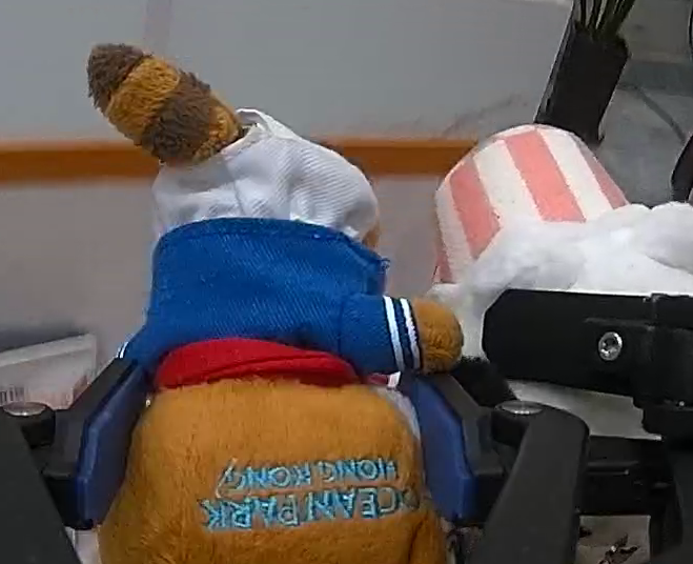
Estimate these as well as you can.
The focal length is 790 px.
Judging by depth only, is the point at [260, 365] nearer to the viewer than the point at [95, 127]?
Answer: yes
Is the point at [263, 287] less than 0.25 m away from where the picture was taken?
Answer: yes
What's the distance between the point at [556, 188] and the point at [95, 127]? I need it in m. Round it. Answer in a sentence.
Answer: The point at [556, 188] and the point at [95, 127] are 1.09 m apart.
